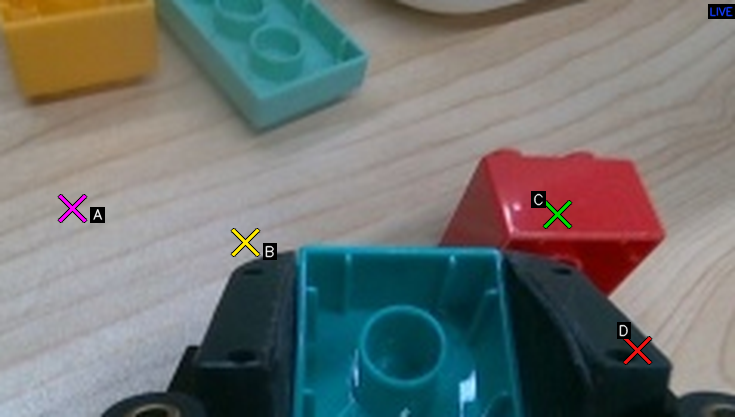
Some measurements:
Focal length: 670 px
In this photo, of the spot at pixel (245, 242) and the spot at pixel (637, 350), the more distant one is the spot at pixel (245, 242).
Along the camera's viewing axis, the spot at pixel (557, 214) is 12.2 cm out.
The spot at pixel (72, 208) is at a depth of 13.8 cm.
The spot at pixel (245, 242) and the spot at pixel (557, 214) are 6.3 cm apart.
